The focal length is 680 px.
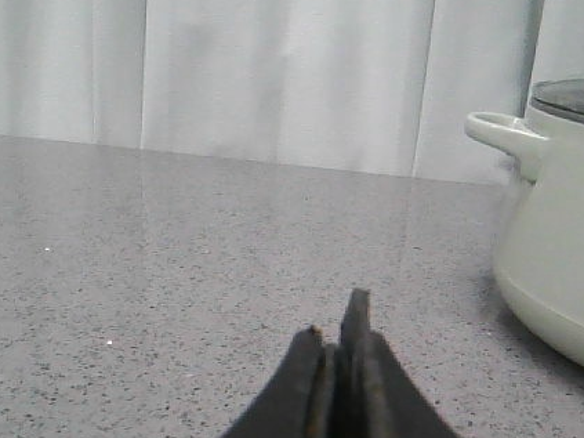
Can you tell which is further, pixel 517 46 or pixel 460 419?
pixel 517 46

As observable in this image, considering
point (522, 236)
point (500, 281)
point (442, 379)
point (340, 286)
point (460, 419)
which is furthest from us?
point (340, 286)

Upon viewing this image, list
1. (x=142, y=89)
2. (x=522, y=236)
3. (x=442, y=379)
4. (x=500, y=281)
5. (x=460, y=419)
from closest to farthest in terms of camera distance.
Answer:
(x=460, y=419) < (x=442, y=379) < (x=522, y=236) < (x=500, y=281) < (x=142, y=89)

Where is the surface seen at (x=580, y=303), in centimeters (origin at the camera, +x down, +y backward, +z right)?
(4.1, -32.0, 14.0)

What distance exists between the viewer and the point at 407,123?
763mm

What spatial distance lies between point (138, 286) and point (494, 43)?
49.4cm

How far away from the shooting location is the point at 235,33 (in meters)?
0.751

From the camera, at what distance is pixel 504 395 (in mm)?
324

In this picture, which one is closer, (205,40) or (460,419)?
(460,419)

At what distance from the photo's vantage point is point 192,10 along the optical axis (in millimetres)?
745

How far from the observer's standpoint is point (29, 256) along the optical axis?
0.462 m

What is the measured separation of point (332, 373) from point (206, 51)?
681 mm

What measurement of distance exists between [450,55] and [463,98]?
0.162 feet

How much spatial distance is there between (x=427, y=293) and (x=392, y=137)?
35.8 centimetres

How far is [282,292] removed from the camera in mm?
431

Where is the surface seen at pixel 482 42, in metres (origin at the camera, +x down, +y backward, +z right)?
(-0.192, -0.726, 0.207)

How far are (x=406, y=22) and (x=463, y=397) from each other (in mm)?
506

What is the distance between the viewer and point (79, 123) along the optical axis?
805mm

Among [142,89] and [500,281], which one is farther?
[142,89]

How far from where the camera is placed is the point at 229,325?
0.381 meters

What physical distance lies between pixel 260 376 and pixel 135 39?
535mm

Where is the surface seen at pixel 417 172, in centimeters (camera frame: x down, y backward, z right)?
(-5.5, -77.8, 14.6)

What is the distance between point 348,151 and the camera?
30.81 inches
